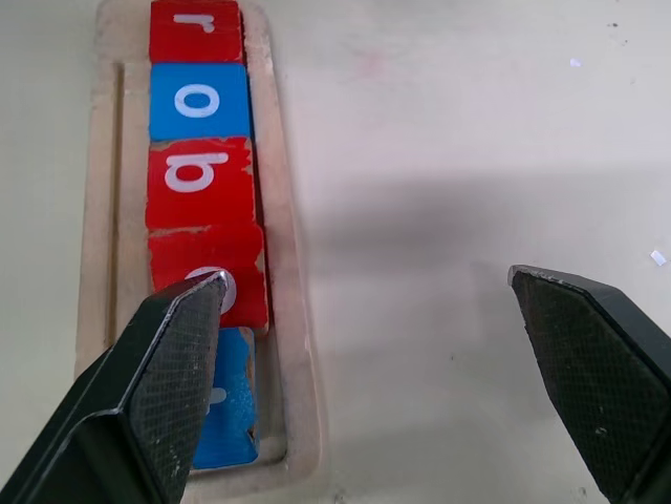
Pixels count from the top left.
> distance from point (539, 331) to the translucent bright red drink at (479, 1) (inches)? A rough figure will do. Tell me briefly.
I can't find the translucent bright red drink in this picture.
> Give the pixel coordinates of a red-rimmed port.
The camera can't see the red-rimmed port from here.
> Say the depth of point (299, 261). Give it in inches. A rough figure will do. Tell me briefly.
The distance between the lens and point (299, 261) is 5 in.
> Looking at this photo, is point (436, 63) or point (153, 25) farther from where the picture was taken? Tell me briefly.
Between point (436, 63) and point (153, 25), the one lying at greater depth is point (436, 63).
